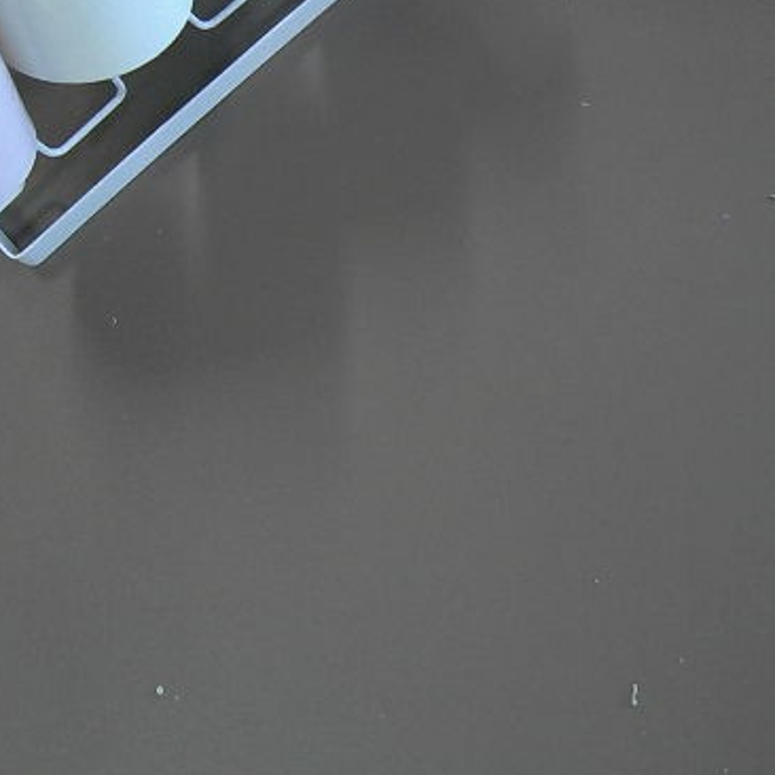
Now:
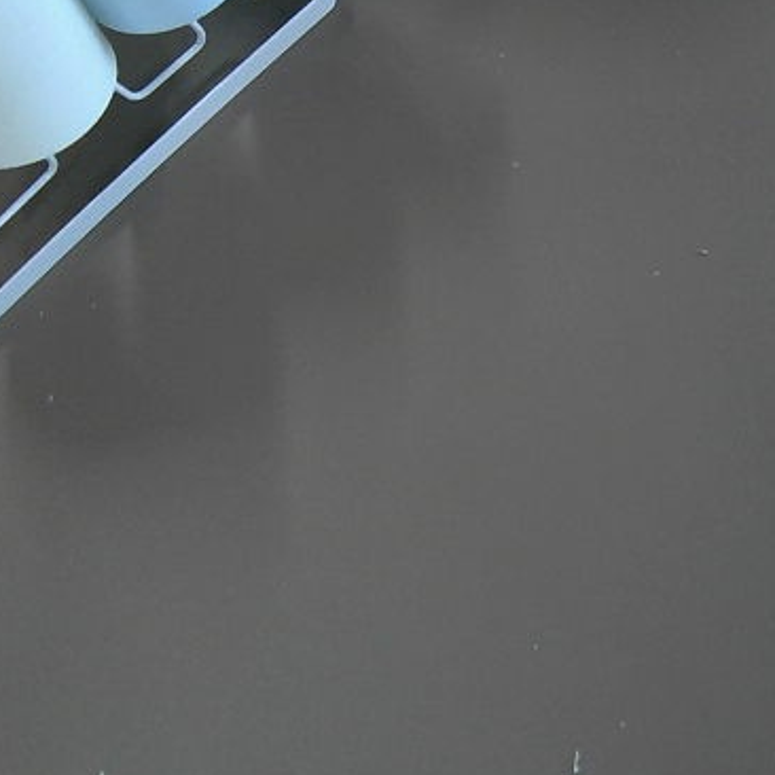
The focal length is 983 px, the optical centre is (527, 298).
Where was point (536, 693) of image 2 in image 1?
[594, 630]
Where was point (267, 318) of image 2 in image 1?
[331, 251]
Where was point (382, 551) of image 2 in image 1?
[441, 485]
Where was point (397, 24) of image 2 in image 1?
out of view
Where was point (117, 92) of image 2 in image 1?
[189, 18]
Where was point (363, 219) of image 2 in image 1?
[429, 155]
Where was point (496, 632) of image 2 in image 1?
[555, 568]
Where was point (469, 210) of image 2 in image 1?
[535, 149]
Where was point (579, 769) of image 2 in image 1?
[637, 702]
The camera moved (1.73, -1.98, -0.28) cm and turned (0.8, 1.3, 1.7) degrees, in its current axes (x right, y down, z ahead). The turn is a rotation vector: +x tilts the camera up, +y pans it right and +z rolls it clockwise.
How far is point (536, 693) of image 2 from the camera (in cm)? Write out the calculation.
Same point in image 1: (594, 630)
Lens distortion: small
With the camera's turn undone = (594, 630) rotated by (-0.8, -1.3, -1.7) degrees = (582, 643)
Parallax in y = 643 − 693 = -50 px
Pixels from centre = 643 − 298 = 345 px
Depth = (focal length × move down − pixels from centre × move ahead) / parallax = (983 × (-1.98) − 345 × (-0.28)) / (-50) = (-1946.34 − (-96.6)) / (-50) = -1849.74 / (-50) = 37.0 cm
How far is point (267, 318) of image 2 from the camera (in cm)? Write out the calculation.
Same point in image 1: (331, 251)
Lens distortion: small
With the camera's turn undone = (331, 251) rotated by (-0.8, -1.3, -1.7) degrees = (307, 271)
Parallax in y = 271 − 318 = -47 px
Pixels from centre = 271 − 298 = -27 px
Depth = (focal length × move down − pixels from centre × move ahead) / parallax = (983 × (-1.98) − (-27) × (-0.28)) / (-47) = (-1946.34 − 7.56) / (-47) = -1953.9 / (-47) = 41.6 cm
